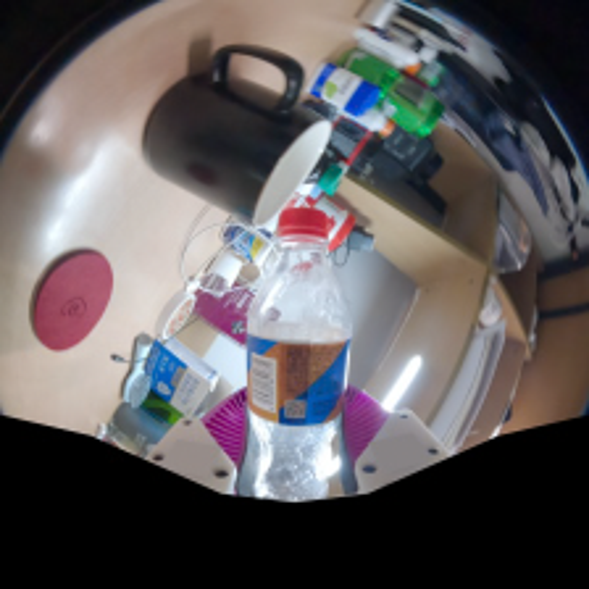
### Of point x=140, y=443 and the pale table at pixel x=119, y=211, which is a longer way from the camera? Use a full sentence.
Of point x=140, y=443 and the pale table at pixel x=119, y=211, the one with the larger depth is point x=140, y=443.

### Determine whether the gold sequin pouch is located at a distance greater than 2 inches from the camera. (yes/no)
I don't see a gold sequin pouch.

